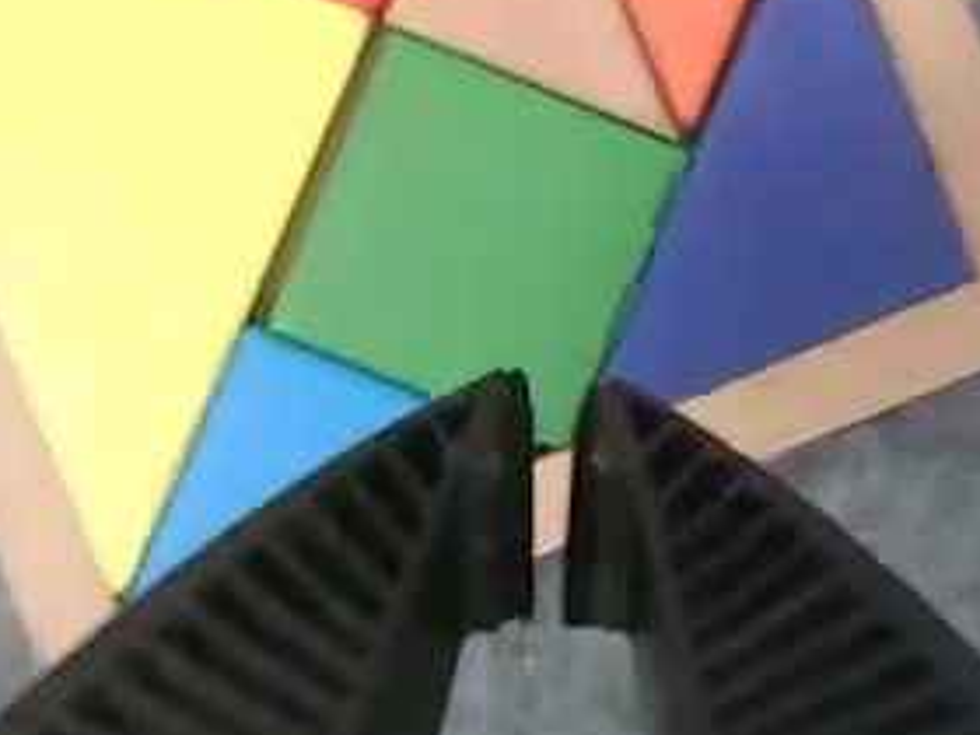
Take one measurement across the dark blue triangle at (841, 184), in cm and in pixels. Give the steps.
True size ≈ 3.2 cm
Opposite edges: (701, 126), (960, 234)
Apparent size = √((960 - 701)² + (234 - 126)²) = 281 px
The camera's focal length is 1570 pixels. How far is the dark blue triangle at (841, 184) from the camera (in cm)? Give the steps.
Distance from the camera = focal length × true size / apparent size = 1570 × 3.2 / 281 = 17.9 cm
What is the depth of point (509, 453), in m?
0.119
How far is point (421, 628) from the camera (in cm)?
10.4
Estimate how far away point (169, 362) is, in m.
0.173
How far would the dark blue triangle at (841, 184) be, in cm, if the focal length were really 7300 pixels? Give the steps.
Distance from the camera = focal length × true size / apparent size = 7300 × 3.2 / 281 = 83.1 cm
